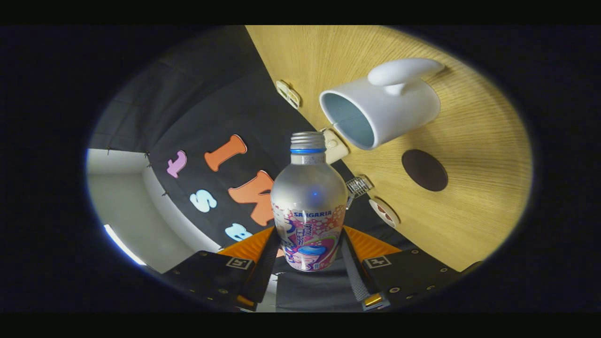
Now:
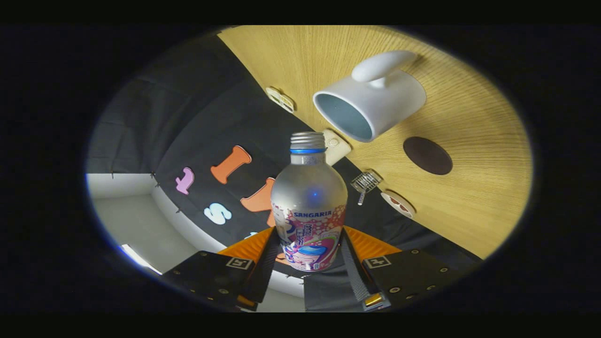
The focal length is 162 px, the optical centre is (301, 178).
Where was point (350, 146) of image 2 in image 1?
[348, 150]
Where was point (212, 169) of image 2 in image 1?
[206, 155]
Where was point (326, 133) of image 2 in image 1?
[327, 133]
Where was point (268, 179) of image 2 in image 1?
[260, 172]
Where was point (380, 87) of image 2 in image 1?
[394, 93]
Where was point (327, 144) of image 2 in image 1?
[326, 145]
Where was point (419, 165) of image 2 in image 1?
[414, 179]
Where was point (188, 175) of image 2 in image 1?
[181, 159]
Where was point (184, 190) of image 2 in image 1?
[174, 173]
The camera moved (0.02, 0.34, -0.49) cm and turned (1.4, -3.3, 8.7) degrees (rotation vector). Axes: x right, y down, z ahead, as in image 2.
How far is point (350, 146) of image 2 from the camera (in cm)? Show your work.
In image 1: (348, 150)
Lens distortion: too large to triangulate
Depth ≈ 44.1 cm
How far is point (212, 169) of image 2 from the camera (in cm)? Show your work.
In image 1: (206, 155)
Lens distortion: too large to triangulate
Depth ≈ 85.1 cm
